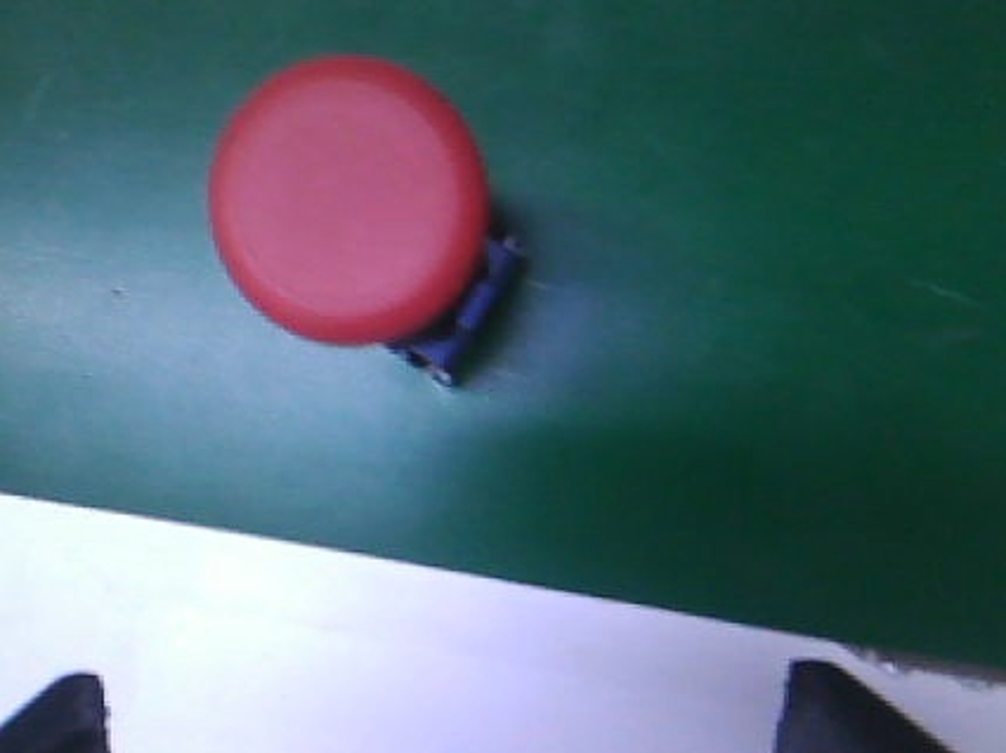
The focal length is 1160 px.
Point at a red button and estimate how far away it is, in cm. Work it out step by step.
Location: (348, 182)
Opposite edges: (349, 57), (349, 343)
Span in the image = 343 − 57 = 286 px
Actual span ≈ 3.6 cm
Depth = focal length × actual span / span in the image = 1160 × 3.6 / 286 = 14.6 cm
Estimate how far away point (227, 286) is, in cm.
23.4
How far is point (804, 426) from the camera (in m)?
0.225
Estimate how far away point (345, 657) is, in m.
0.302
